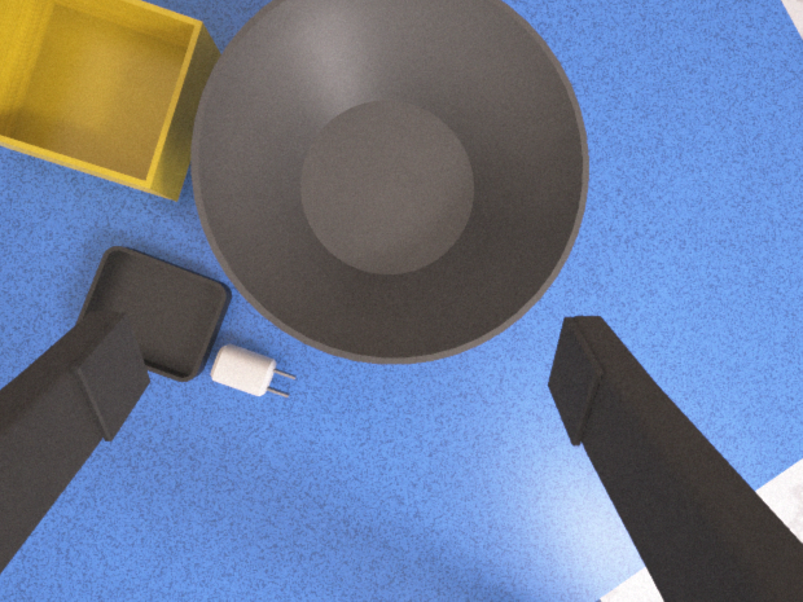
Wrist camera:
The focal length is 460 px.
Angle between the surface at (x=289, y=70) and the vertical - 40°
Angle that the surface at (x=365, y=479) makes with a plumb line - 90°
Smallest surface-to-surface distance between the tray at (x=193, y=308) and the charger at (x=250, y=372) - 0.9 cm
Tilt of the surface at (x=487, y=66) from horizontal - 51°
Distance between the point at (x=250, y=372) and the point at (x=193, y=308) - 6.0 cm
